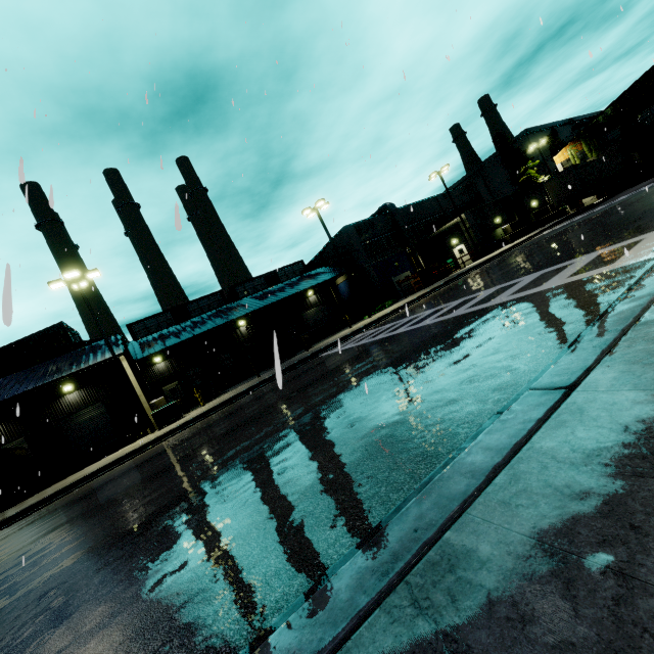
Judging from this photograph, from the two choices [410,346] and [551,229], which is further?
[551,229]

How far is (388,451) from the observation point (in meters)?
3.32

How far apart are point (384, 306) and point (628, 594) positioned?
33058mm

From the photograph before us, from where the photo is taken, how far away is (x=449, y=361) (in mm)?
5324

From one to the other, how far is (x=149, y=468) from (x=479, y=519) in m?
10.1

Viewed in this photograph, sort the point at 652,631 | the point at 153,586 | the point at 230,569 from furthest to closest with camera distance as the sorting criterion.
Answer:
the point at 153,586 > the point at 230,569 > the point at 652,631

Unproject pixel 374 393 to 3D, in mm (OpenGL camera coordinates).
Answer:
(811, -1143, -5582)

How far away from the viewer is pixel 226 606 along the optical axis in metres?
2.26

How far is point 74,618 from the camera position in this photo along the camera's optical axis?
312cm

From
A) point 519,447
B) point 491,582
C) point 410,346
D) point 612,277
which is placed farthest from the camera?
point 410,346

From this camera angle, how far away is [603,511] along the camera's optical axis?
51.9 inches

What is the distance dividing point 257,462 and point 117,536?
228 centimetres

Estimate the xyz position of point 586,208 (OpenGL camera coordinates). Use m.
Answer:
(26.98, 12.29, -34.06)

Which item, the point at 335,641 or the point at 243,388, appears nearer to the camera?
the point at 335,641

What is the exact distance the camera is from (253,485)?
13.7ft

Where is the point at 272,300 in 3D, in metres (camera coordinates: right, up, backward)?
(-5.57, 2.65, -33.31)

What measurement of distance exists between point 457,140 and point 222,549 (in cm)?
8780

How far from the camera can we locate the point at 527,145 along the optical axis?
5709 cm

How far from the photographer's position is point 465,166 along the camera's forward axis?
241 ft

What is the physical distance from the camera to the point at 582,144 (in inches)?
1559

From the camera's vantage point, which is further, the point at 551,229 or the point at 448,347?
the point at 551,229

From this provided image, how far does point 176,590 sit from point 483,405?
3228 millimetres

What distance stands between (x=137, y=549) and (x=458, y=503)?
420cm
